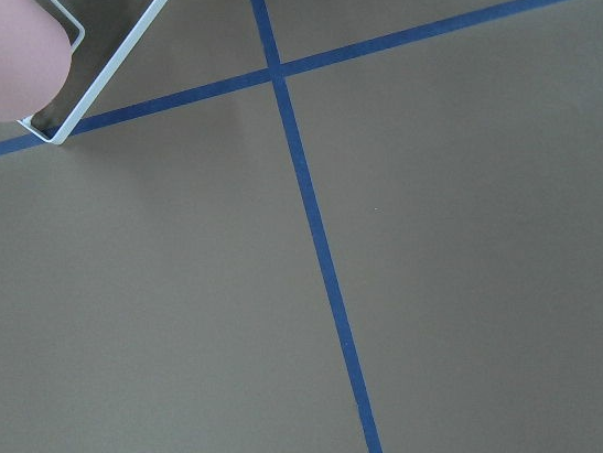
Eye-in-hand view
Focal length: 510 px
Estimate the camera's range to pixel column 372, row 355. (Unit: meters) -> Roughly 0.379 m.
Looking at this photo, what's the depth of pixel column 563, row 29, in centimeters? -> It's 36.9 cm away.
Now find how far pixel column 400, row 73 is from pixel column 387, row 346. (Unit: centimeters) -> Best guess: 20.0 cm.
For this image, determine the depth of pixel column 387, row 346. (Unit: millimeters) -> Approximately 379 mm.
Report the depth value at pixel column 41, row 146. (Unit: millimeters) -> The depth is 380 mm.
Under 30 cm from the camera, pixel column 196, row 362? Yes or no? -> no
